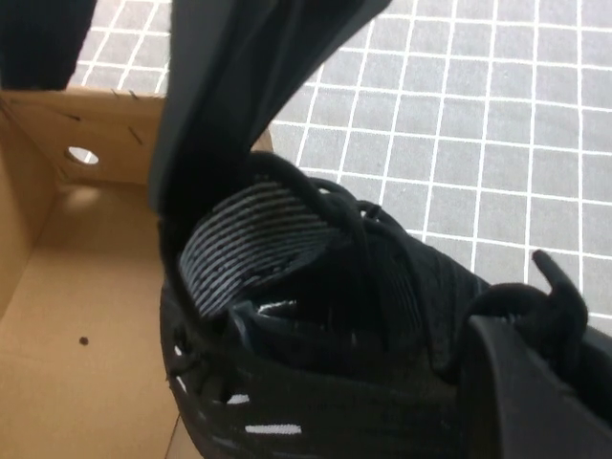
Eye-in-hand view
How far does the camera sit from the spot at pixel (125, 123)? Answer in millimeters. 430 mm
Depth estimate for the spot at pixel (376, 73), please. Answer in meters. 0.552 m
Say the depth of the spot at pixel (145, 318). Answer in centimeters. 46.1 cm
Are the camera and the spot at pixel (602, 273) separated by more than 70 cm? no
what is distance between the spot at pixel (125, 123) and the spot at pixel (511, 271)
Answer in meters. 0.310 m
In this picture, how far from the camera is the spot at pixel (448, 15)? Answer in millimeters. 576 mm
